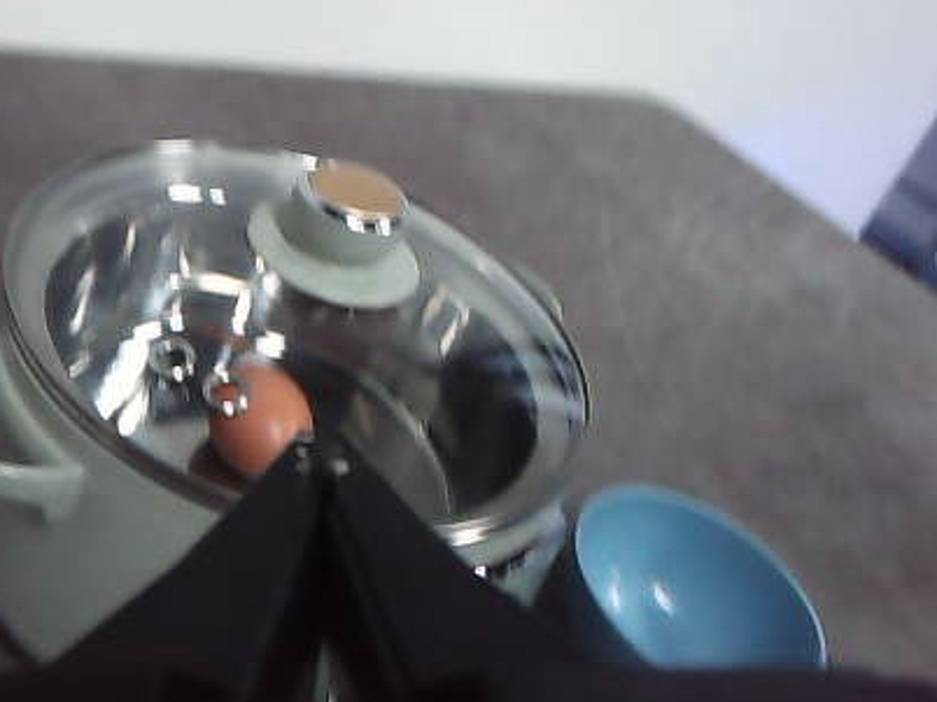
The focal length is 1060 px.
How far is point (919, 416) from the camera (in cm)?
78.5
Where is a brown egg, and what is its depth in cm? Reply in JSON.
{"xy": [259, 418], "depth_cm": 45.1}
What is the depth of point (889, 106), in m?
1.508
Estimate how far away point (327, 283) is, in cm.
38.7
